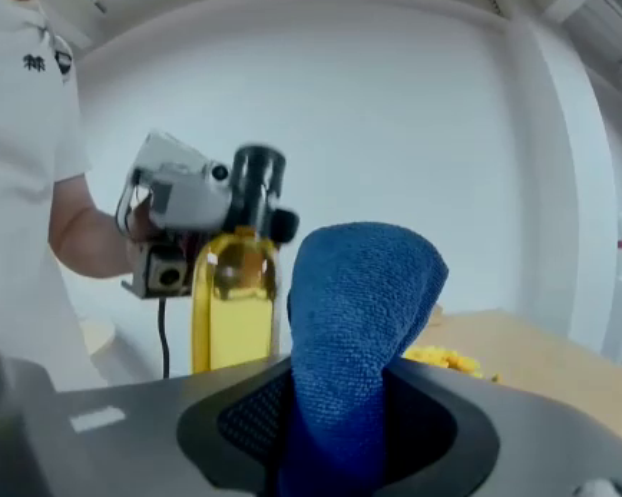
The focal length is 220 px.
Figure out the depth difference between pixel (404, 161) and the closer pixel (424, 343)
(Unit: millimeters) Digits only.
213

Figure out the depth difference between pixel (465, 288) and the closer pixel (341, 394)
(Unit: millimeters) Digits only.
798

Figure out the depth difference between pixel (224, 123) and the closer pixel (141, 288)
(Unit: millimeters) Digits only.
773

